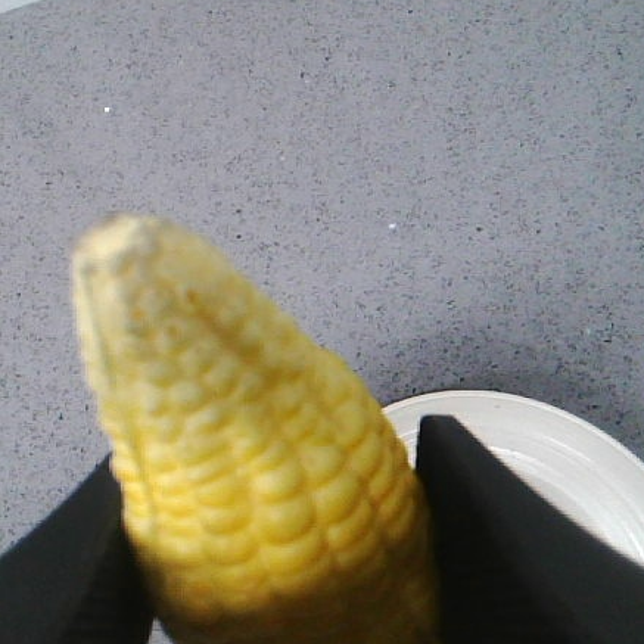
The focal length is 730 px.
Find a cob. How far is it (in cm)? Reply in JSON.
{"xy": [277, 522], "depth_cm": 8.9}
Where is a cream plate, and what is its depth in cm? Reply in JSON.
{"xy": [568, 460], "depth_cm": 34.5}
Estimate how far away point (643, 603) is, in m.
0.07
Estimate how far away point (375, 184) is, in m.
0.44
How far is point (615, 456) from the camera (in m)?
0.33
